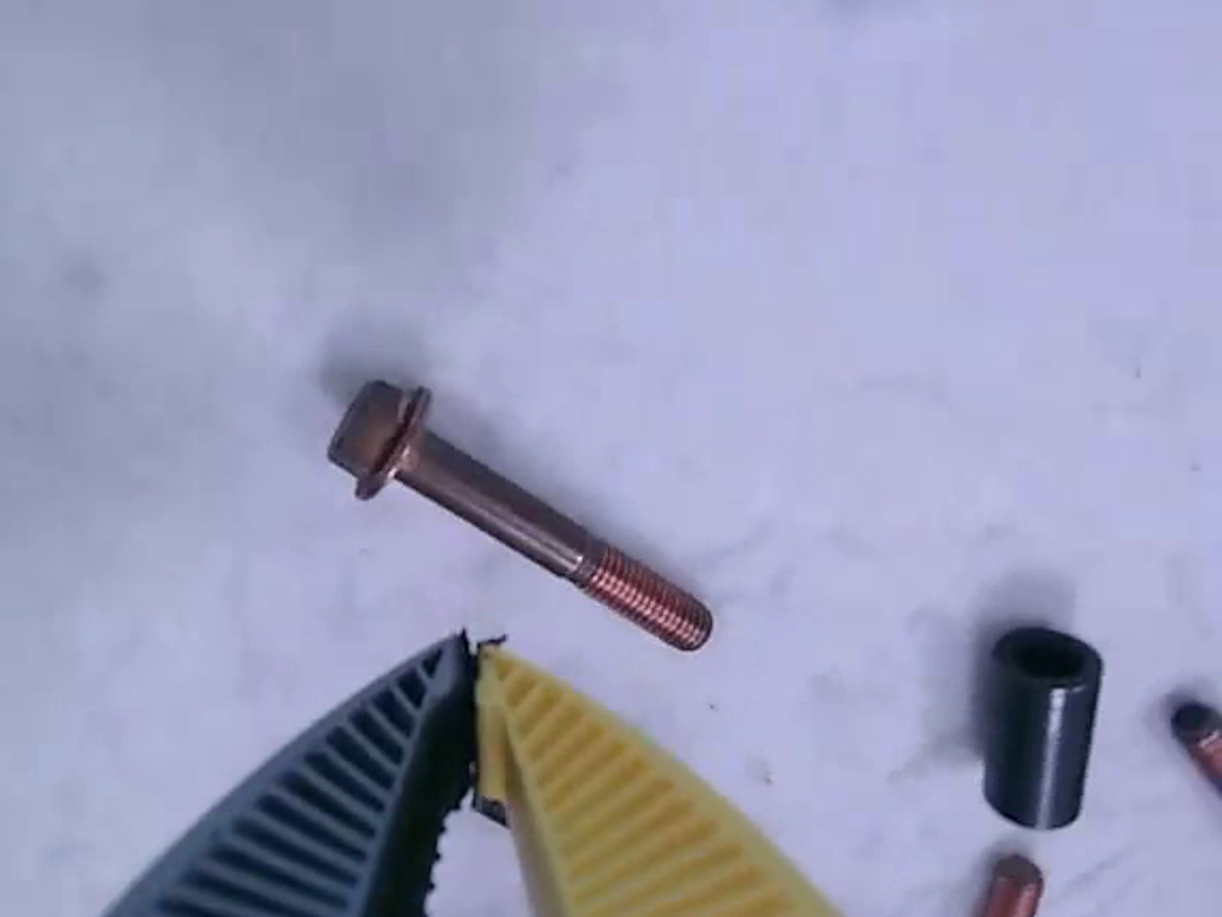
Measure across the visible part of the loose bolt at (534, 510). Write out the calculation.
Real size ≈ 6.2 cm
Edge pixels: (343, 420), (653, 567)
Size in pixels = √((653 − 343)² + (567 − 420)²) = 343 px
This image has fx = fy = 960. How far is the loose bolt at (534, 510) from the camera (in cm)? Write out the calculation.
Distance = focal length × real size / size in pixels = 960 × 6.2 / 343 = 17.4 cm
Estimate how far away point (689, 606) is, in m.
0.176
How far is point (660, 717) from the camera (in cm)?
19.1
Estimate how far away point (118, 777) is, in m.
0.196
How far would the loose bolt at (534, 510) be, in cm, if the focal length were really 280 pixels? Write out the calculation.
Distance = focal length × real size / size in pixels = 280 × 6.2 / 343 = 5.1 cm
